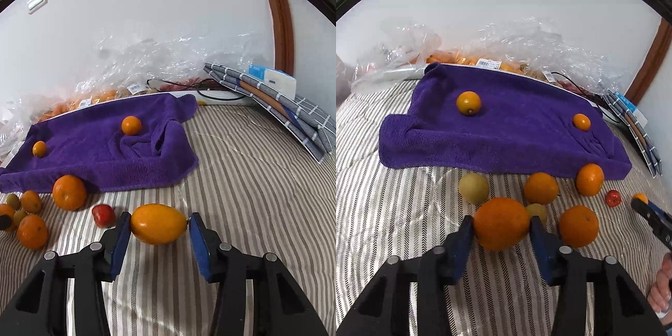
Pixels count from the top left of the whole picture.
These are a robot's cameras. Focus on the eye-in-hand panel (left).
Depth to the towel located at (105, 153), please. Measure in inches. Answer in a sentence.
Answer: In camera coordinates, the towel located at (105, 153) has a depth of 8.7 in.
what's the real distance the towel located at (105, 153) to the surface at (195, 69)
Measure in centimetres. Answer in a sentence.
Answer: Taking depth into account, the towel located at (105, 153) and the surface at (195, 69) are 27.7 cm apart.
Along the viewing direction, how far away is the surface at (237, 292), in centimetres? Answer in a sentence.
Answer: Along the camera's viewing axis, the surface at (237, 292) is 4.4 cm out.
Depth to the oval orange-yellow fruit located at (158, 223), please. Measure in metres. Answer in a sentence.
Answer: The z-distance from the camera to the oval orange-yellow fruit located at (158, 223) is 0.103 m.
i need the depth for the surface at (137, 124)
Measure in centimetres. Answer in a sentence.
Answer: The estimated depth of the surface at (137, 124) from the camera is 23.3 cm.
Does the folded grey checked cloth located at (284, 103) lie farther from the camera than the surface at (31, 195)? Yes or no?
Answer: Yes.
